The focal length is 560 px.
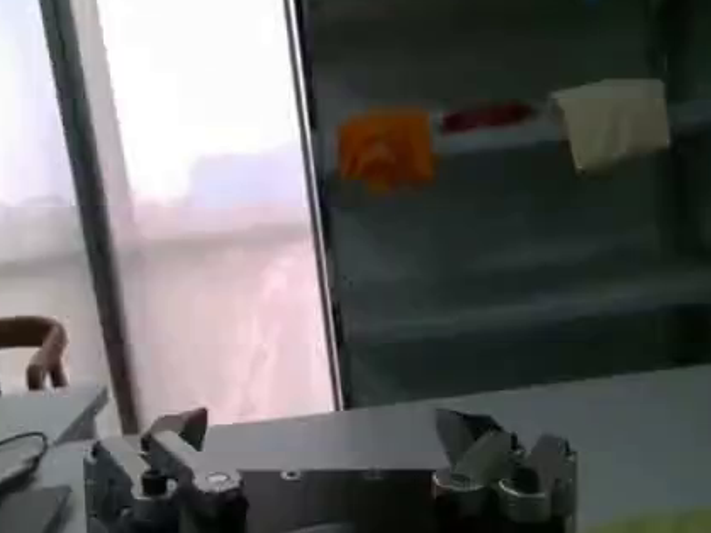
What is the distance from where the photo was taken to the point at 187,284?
172.6 cm

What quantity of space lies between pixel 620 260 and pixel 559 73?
50.8 cm

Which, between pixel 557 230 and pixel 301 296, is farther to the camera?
pixel 301 296

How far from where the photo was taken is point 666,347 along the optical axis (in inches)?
63.14

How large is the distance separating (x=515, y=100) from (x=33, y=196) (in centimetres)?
145.2

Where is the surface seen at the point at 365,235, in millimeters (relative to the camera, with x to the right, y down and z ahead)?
(22, -83, 1514)

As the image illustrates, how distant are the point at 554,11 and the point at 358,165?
0.779 meters

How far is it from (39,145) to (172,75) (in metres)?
0.476

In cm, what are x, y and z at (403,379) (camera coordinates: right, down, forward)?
(12.5, 30.9, 154.8)

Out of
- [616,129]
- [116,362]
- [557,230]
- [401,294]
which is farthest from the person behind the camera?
[116,362]

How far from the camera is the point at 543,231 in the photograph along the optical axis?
1560 millimetres

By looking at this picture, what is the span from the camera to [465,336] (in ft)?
5.076

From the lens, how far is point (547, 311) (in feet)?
3.882

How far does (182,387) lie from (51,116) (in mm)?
948

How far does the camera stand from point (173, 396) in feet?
5.831

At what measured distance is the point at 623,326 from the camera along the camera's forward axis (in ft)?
5.194

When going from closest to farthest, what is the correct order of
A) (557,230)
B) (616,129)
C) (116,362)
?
(616,129) → (557,230) → (116,362)

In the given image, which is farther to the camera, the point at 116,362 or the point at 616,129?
the point at 116,362

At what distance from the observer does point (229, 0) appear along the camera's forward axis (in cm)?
159.4

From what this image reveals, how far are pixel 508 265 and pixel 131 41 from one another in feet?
4.128

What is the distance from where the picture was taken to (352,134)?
1.109 m

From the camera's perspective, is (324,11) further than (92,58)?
No

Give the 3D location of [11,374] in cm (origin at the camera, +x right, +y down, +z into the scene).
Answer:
(-109.9, 34.4, 165.5)
